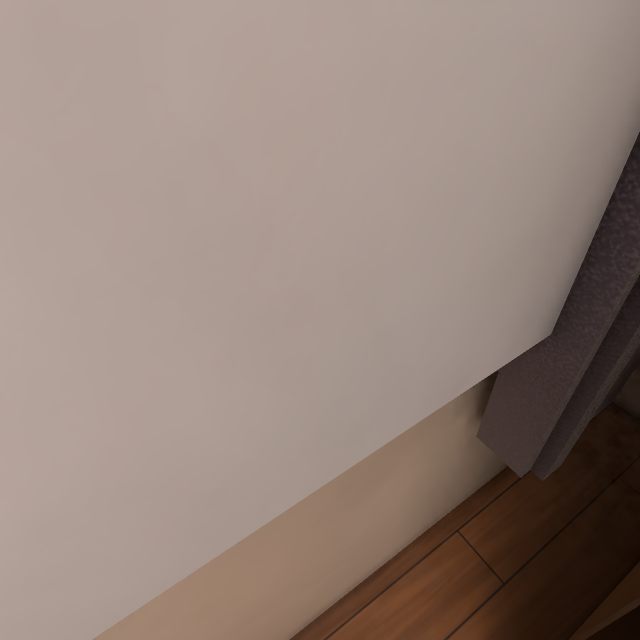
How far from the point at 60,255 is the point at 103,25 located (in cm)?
6.8

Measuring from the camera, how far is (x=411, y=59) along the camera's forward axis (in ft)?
0.570

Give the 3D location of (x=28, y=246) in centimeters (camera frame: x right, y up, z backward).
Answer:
(-9.0, 2.3, -13.4)

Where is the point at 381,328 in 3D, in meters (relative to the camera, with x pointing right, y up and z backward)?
(0.038, -0.005, -0.271)

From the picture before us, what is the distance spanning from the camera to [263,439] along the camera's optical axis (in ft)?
0.873

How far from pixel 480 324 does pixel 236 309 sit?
8.88 inches

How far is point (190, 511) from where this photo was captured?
10.44 inches

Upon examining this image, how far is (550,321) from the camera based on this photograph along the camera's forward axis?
0.437 metres

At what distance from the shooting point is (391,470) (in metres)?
0.650

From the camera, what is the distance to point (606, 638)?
0.416m

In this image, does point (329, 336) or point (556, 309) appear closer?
point (329, 336)

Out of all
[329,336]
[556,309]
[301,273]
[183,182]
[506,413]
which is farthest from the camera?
[506,413]

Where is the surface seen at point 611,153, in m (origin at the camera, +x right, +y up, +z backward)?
(0.208, 0.119, -0.312)

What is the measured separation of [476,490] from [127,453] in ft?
3.361

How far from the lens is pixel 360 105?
0.566 feet

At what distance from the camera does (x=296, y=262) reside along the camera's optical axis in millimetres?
200

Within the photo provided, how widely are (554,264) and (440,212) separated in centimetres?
18.1

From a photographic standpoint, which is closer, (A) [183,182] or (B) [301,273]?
(A) [183,182]

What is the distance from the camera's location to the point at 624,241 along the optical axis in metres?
0.358

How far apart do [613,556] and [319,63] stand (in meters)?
1.163

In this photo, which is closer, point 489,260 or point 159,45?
point 159,45

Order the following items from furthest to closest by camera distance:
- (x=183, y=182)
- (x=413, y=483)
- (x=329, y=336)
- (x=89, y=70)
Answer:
(x=413, y=483), (x=329, y=336), (x=183, y=182), (x=89, y=70)

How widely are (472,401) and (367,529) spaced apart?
28.6 centimetres
